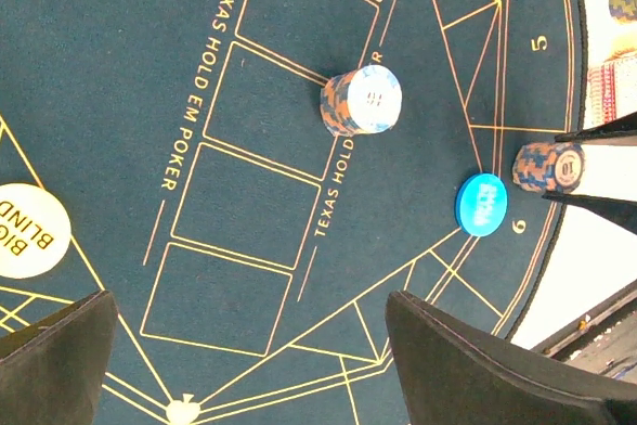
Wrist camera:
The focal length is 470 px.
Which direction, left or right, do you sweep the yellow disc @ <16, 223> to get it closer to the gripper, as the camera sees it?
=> right
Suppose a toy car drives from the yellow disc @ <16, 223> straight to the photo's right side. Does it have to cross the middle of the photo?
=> yes
